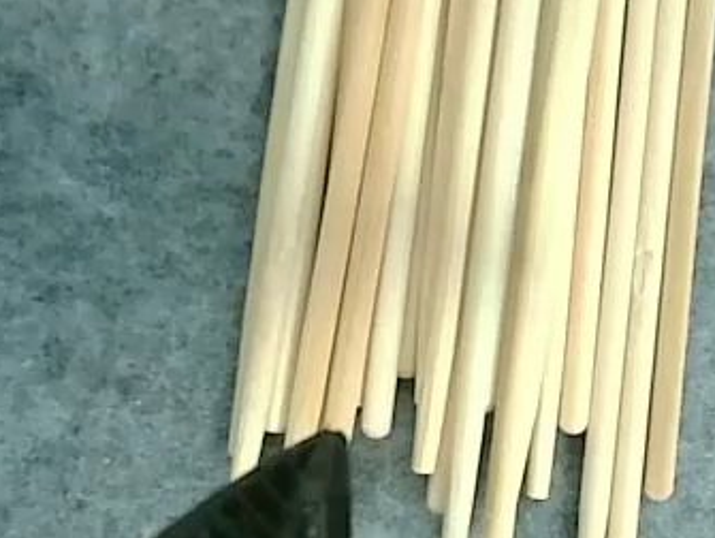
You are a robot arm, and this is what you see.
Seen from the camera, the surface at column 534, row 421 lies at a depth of 174 mm.
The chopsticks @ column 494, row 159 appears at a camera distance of 164 mm.
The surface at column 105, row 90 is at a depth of 173 mm.
